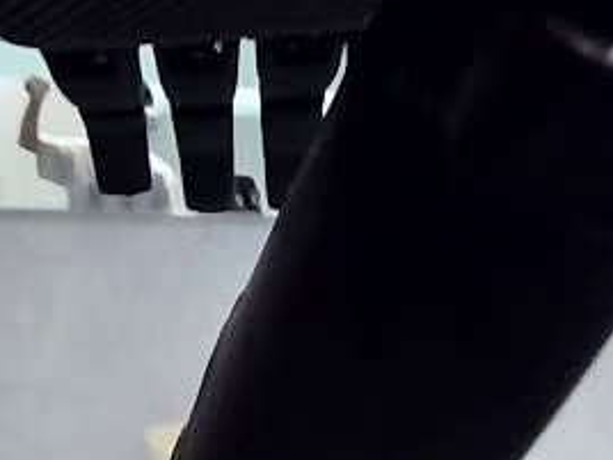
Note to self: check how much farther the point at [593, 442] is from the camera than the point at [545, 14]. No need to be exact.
Approximately 547 millimeters
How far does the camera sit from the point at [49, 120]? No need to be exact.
Approximately 548 millimeters
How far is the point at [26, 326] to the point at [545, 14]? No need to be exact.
Approximately 568 millimeters
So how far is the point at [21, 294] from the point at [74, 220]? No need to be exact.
Approximately 74 millimeters
